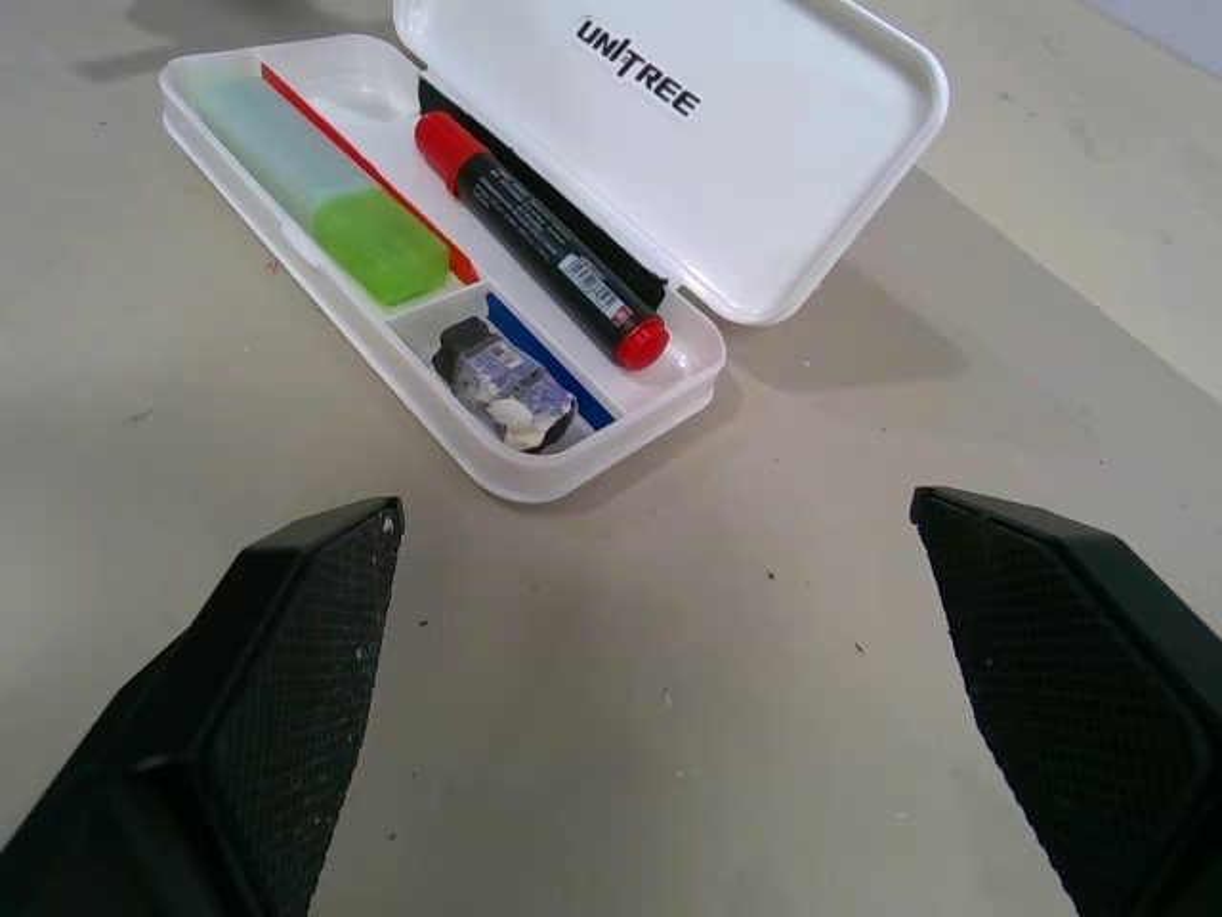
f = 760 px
If the marker near x=631, y=333 and the green highlighter near x=363, y=228 exchange spots in this image, where does the green highlighter near x=363, y=228 sit relative to the marker near x=631, y=333, right or left?
A. right
B. left
A.

Seen from behind a backlit sign showing this photo, does the green highlighter near x=363, y=228 appear to the right or left of the marker near x=631, y=333?
A. left
B. right
B.

